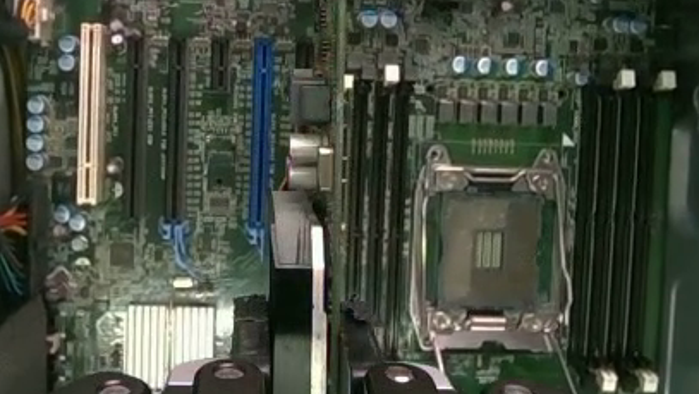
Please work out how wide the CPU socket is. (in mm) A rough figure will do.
76 millimeters
